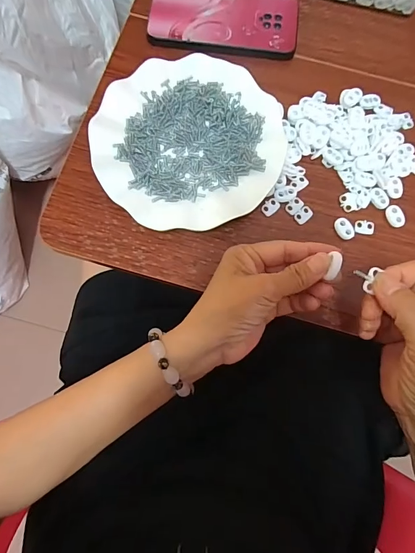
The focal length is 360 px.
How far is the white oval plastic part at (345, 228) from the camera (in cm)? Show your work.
Endpoints: (344, 217), (344, 240)
Physical size ~ 2.2 cm
Size in the image = 240 - 217 = 23 px
Depth = focal length * physical size / size in the image = 360 * 2.2 / 23 = 34.4 cm
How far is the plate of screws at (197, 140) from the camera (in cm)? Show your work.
Endpoints: (87, 140), (286, 140)
Physical size ~ 19.8 cm
Size in the image = 286 - 87 = 199 px
Depth = focal length * physical size / size in the image = 360 * 19.8 / 199 = 35.8 cm
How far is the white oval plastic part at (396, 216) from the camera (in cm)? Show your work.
Endpoints: (395, 204), (395, 227)
Physical size ~ 2.3 cm
Size in the image = 227 - 204 = 23 px
Depth = focal length * physical size / size in the image = 360 * 2.3 / 23 = 36.0 cm
